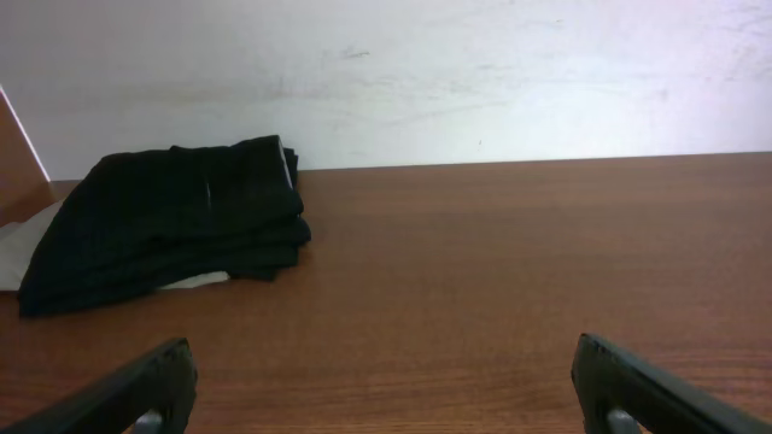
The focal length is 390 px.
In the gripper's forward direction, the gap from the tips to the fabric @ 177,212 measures 30 cm.
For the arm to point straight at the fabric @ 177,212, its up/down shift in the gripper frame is 11 cm down.
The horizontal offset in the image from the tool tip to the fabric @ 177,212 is 22 cm to the left.
